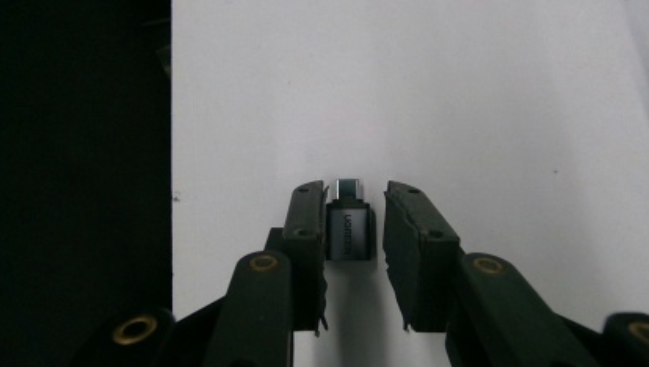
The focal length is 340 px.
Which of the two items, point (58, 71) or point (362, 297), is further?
point (58, 71)

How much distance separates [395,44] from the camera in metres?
0.13

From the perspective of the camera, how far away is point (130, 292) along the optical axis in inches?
5.09

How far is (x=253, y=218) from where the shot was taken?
0.384 feet

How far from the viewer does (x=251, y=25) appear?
5.25 inches

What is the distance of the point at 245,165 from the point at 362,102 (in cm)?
4.8

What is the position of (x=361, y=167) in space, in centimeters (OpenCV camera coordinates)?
(1.3, -0.6, 11.9)

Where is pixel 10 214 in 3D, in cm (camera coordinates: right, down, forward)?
(-13.0, 1.3, 13.8)

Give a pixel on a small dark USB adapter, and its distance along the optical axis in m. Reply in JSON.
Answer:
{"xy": [348, 229], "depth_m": 0.091}

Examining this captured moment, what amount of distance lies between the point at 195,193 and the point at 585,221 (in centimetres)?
13.1

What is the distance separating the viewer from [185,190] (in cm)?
12.1

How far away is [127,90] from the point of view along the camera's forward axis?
15.0 centimetres

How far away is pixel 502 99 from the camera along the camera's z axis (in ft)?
0.40

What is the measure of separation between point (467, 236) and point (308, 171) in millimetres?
57

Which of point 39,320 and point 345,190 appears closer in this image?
point 345,190

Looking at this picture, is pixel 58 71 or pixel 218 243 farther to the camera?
pixel 58 71

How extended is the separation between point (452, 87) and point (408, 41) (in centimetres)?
2.4

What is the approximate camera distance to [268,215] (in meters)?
0.12
